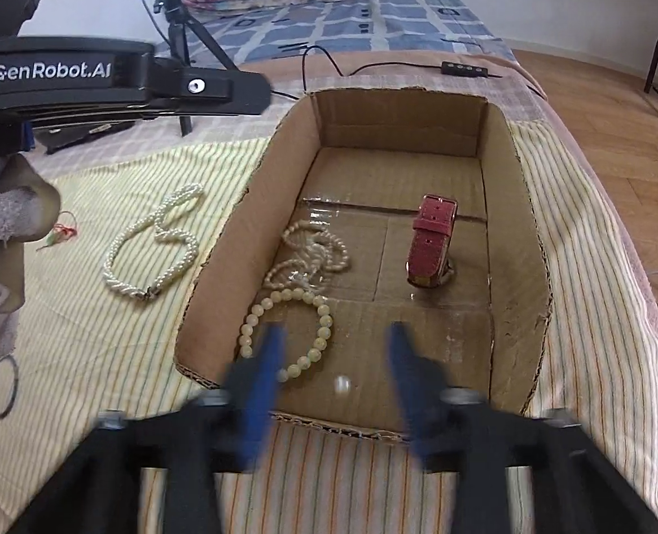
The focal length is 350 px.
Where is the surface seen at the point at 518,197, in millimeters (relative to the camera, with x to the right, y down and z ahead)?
(118, -42, 191)

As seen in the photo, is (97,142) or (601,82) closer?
(97,142)

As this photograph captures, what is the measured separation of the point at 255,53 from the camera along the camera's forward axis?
0.605m

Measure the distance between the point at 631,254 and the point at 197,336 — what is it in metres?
0.346

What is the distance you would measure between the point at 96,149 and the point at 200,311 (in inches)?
17.28

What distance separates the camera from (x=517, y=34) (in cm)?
118.9

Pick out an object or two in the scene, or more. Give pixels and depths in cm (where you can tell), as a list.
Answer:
- red watch (431, 237): 18.3 cm
- small red string (60, 234)
- thick pearl necklace (151, 244)
- thin pearl string (312, 255)
- round bead bracelet (286, 329)
- striped cloth (78, 334): 23.7 cm

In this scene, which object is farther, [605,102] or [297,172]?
[605,102]

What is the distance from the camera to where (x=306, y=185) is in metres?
0.292

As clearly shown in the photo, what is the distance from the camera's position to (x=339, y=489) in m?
0.160

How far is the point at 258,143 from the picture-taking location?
35.1 centimetres

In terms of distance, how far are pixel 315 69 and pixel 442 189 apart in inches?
12.82

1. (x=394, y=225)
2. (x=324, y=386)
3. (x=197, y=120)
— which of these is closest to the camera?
(x=324, y=386)

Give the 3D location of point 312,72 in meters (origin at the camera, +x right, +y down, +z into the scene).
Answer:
(-0.026, -0.287, 0.457)

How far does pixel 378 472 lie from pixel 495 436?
0.124m

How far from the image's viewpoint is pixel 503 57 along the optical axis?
1.577ft

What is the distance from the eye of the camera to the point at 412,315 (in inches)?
8.27

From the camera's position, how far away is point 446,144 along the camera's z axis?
0.288 m
